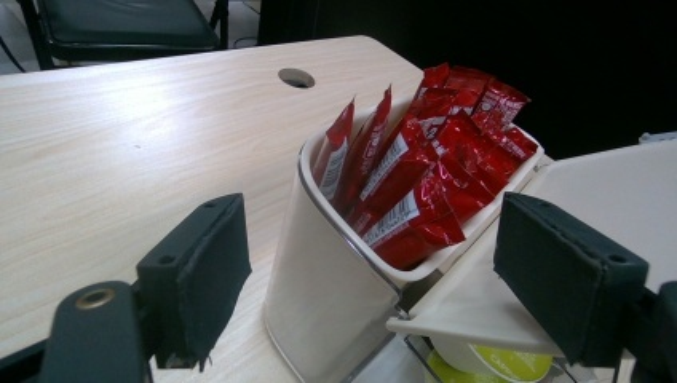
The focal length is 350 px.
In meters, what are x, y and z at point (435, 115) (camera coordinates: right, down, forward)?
(0.047, -0.037, 0.170)

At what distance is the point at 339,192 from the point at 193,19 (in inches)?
40.78

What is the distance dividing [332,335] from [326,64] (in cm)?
43.1

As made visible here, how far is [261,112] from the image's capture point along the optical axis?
37.8cm

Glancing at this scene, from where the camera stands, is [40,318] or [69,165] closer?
[40,318]

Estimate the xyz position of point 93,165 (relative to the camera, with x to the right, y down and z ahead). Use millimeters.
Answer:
(-191, -21, 268)

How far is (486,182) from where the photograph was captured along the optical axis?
158 millimetres

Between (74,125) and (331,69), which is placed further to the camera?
(331,69)

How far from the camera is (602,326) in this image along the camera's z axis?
6.4cm

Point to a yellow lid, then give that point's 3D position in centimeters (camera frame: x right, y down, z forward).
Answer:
(490, 366), at (5.5, 6.3, 12.4)

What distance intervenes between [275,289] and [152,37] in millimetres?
918

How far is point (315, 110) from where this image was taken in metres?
0.411

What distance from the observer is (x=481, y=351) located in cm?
12.6

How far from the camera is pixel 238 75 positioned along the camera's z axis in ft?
1.358

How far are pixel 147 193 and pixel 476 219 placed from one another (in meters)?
0.237

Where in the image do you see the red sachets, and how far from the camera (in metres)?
(423, 168), 0.134 metres

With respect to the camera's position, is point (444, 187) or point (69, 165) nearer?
point (444, 187)

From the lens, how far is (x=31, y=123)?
27.7cm

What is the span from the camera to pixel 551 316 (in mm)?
75

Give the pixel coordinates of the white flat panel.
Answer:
[508, 297]
